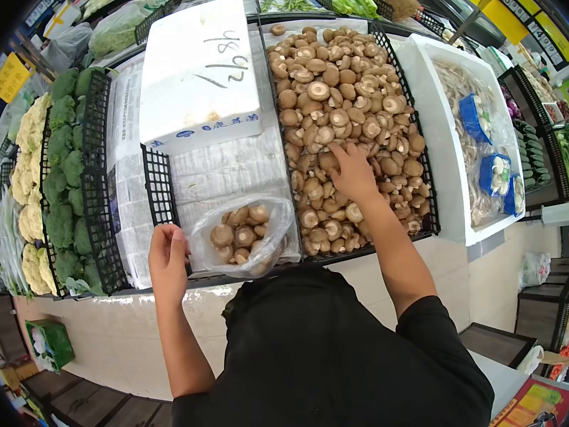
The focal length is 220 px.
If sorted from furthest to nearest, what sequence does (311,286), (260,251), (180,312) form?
(311,286), (260,251), (180,312)

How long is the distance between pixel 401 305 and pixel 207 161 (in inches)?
21.85

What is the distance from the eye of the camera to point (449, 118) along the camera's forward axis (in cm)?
38.8

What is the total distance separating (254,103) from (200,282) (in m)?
0.430

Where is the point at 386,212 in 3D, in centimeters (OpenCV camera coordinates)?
(19.0, -0.3, 37.6)

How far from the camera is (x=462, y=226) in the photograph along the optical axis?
1.352 ft

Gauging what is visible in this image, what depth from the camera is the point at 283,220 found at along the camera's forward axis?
402 millimetres

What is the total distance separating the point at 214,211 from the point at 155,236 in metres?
0.104

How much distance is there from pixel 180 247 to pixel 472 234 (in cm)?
63.8

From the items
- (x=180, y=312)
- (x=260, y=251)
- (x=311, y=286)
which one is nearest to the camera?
(x=180, y=312)

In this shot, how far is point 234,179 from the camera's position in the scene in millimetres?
556

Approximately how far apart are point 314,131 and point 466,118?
42.3cm

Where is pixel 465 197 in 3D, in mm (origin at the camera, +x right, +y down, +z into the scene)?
(442, -43, 401)

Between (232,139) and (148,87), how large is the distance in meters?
0.260

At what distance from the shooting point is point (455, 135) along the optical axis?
390 millimetres

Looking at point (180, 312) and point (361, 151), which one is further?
point (361, 151)

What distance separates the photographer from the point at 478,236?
412 millimetres

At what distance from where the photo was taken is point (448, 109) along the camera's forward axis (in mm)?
386

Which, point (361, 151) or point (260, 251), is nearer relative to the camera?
point (260, 251)

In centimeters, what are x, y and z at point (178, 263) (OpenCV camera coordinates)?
(-15.1, 6.9, 28.0)

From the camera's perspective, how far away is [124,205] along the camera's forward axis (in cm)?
48.6

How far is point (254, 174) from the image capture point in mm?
565

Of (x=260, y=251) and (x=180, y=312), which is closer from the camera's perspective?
(x=180, y=312)
